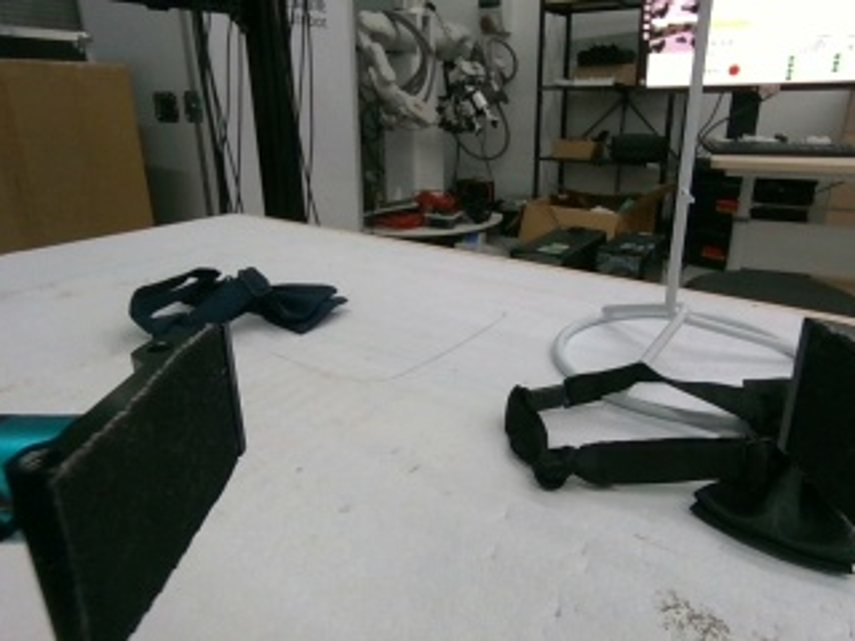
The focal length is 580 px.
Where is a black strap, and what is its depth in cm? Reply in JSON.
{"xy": [223, 297], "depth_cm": 36.2}
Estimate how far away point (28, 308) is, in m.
0.403
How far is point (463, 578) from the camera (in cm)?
17.4
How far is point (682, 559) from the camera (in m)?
0.180
